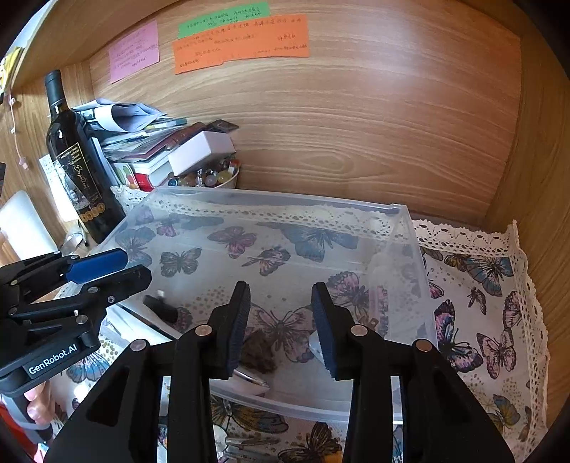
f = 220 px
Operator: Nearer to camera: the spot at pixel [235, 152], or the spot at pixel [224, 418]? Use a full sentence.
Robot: In the comparison between the spot at pixel [235, 152] and the spot at pixel [224, 418], the closer to the camera is the spot at pixel [224, 418].
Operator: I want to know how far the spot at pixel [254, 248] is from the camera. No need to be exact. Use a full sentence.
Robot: From where the picture was taken, the spot at pixel [254, 248] is about 240 millimeters away.
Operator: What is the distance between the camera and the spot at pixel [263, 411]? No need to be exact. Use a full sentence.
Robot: From where the picture was taken, the spot at pixel [263, 411] is about 119 millimeters away.
